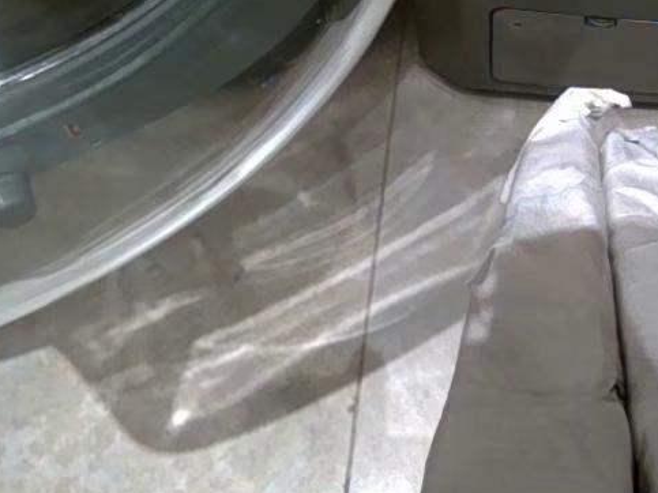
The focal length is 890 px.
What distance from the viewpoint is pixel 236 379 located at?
2.363 ft

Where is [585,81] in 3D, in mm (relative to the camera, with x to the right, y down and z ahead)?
(207, -135, 689)

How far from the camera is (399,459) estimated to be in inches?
26.60

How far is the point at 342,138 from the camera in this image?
30.47 inches

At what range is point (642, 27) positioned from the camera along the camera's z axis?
0.608 m

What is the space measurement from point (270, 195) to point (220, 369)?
0.149m

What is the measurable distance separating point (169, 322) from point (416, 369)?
7.91 inches

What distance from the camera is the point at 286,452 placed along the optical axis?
0.694 meters

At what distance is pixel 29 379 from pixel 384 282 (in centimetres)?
28.3

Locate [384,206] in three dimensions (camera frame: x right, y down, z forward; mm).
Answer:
(48, -34, 746)

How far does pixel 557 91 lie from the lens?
720 mm

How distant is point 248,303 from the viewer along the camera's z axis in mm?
739

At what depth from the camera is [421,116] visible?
2.520 feet

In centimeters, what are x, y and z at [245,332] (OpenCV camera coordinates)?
(-6.2, 6.7, 73.0)

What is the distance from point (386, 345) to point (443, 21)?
25.7 centimetres

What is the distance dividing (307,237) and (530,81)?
226mm

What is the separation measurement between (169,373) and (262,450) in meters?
0.097

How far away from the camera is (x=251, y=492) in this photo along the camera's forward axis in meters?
0.689
